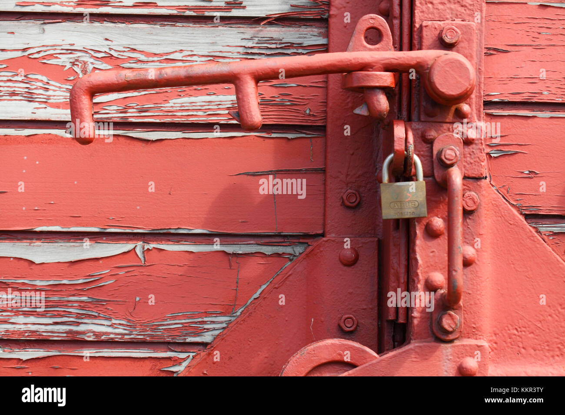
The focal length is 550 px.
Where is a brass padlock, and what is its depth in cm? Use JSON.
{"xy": [403, 194], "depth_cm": 57.8}
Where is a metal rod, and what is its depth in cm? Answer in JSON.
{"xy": [455, 236], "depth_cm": 56.4}
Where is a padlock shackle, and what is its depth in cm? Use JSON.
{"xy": [416, 166], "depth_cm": 58.3}
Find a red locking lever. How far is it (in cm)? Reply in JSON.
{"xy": [248, 74], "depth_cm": 56.7}
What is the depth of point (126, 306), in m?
0.68
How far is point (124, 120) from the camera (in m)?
0.69
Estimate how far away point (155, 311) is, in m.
0.68
